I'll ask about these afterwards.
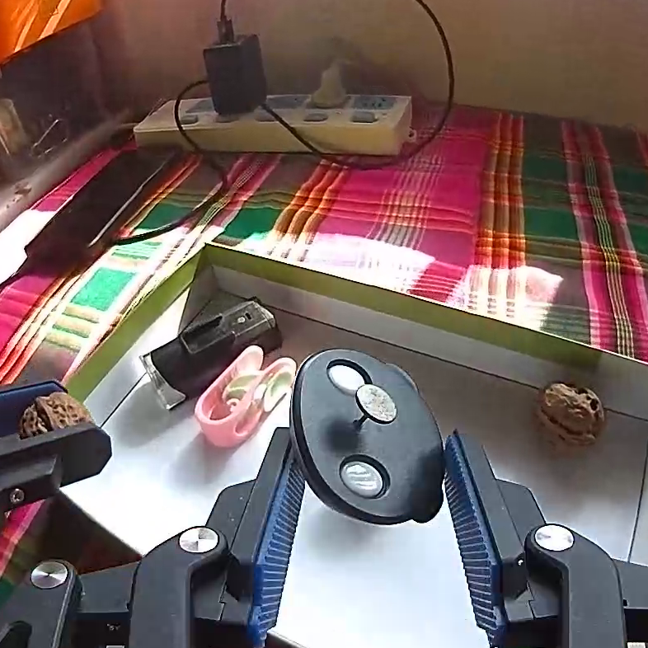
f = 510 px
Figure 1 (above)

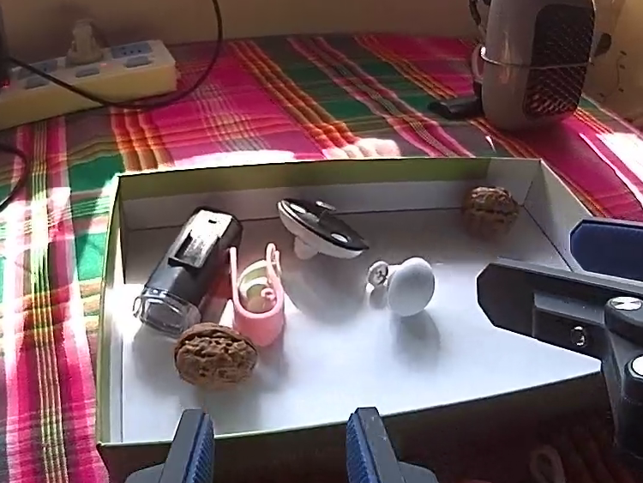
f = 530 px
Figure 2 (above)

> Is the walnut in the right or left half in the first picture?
Right
